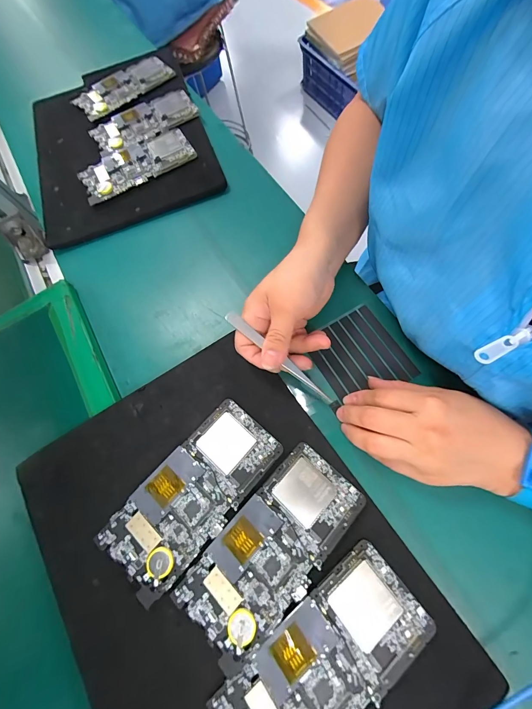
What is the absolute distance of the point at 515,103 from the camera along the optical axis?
0.162 meters

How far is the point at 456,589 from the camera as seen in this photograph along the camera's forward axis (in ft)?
0.871

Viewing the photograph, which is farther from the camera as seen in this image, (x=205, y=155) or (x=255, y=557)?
(x=205, y=155)

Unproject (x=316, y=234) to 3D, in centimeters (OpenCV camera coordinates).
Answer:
(4.8, -11.5, 29.3)

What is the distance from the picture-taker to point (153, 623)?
0.239 metres

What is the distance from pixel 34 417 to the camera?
0.844m

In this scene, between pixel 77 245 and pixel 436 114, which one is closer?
pixel 436 114

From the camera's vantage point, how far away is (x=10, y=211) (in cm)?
37.5

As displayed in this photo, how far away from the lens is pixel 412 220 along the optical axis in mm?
242

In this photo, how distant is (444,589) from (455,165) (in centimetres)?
32.9

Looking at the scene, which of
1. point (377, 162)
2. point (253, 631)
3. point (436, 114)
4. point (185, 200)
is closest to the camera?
point (436, 114)

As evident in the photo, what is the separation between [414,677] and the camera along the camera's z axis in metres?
0.228

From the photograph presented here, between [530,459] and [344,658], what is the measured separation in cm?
19.4

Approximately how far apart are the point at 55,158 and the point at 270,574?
1.916ft

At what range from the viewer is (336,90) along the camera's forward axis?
1.263 m

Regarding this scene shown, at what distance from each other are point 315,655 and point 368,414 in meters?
0.176

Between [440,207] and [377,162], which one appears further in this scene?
[377,162]

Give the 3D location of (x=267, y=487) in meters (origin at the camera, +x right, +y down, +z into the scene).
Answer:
(0.002, 0.114, 0.274)

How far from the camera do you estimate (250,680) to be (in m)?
0.224

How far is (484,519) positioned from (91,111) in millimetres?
709

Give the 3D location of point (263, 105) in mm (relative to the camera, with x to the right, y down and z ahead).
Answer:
(-11, -1137, 1384)

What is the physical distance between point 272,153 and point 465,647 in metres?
1.882

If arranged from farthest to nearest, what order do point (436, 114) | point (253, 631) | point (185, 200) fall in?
1. point (185, 200)
2. point (253, 631)
3. point (436, 114)
